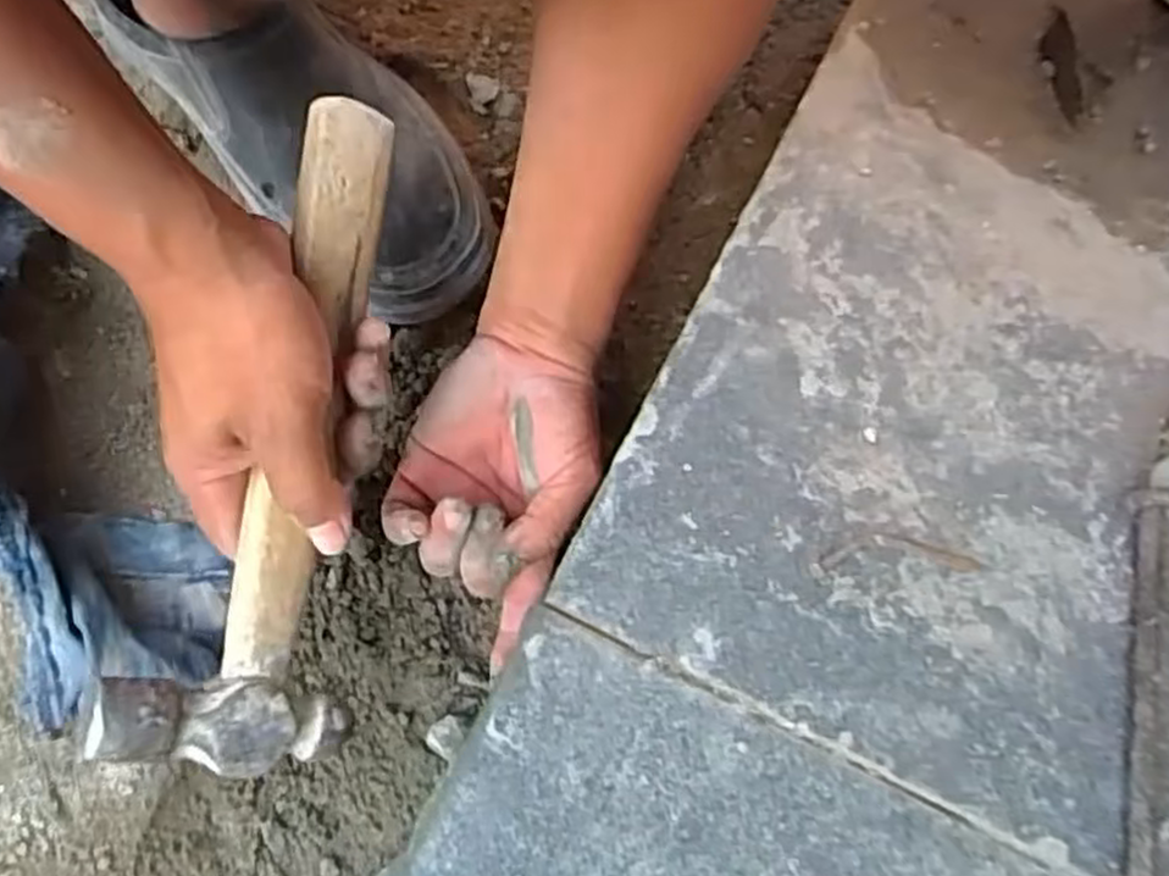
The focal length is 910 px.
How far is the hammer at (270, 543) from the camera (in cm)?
33.4
